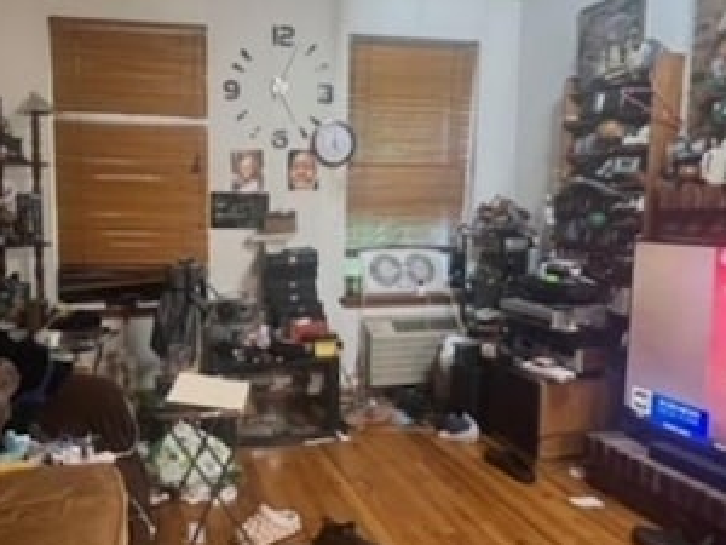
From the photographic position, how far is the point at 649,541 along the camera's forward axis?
2627mm

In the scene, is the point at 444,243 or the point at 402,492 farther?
the point at 444,243

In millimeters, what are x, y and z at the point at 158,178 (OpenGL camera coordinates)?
(-1214, 556, -3704)

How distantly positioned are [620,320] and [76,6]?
10.8ft

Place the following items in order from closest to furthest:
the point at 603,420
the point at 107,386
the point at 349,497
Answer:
the point at 107,386 → the point at 349,497 → the point at 603,420

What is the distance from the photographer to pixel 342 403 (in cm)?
401

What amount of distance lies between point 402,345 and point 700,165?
1.85 metres

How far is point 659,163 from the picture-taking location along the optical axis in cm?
319

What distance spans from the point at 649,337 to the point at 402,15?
7.83 ft

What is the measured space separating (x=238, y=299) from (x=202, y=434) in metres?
1.03

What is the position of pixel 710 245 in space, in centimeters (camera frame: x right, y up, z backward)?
(131, 10, -281)

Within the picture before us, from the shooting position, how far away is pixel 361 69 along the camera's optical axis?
4.15 metres

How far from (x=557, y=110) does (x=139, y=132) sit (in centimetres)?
248

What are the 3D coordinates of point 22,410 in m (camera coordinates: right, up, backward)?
(-1.16, -0.47, -2.06)

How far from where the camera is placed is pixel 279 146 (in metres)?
3.95

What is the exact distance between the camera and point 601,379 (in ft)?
11.5

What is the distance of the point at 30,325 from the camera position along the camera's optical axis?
279 centimetres

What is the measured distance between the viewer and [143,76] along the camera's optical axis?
3.62 m

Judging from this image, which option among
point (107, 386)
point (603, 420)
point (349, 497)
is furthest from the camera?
point (603, 420)

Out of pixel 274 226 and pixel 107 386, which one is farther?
pixel 274 226

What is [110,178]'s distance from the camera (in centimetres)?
361

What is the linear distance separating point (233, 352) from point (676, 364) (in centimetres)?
205

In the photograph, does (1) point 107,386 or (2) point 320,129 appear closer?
(1) point 107,386
